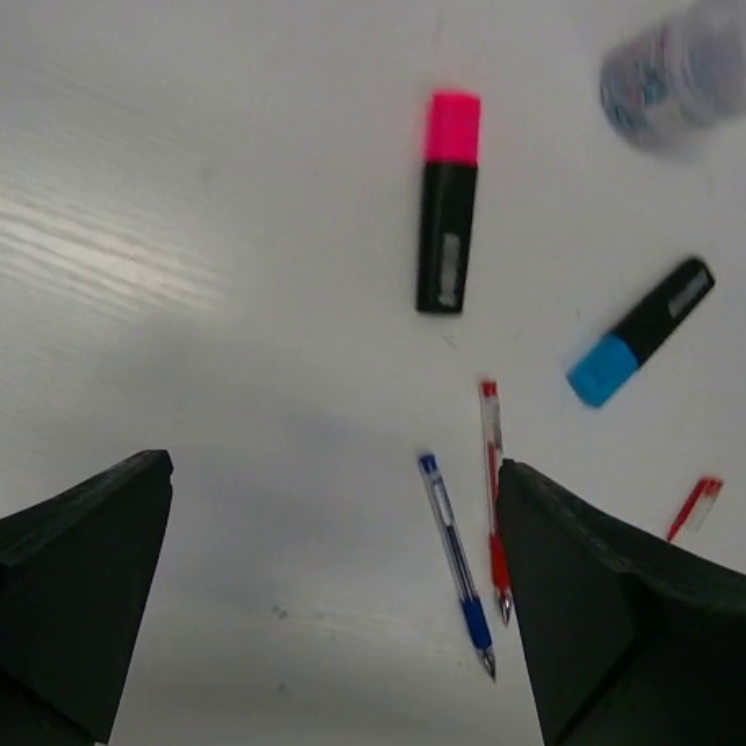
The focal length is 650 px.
Query: Relative to the gripper, how far over to the left or right is the pink highlighter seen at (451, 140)? Roughly is fine.
Result: 49 mm right, roughly.
Query: Need the left-right offset of the red pen seen at (489, 389) wrt the fingertips. Roughly is fine.
Result: Roughly 75 mm right for the red pen seen at (489, 389).
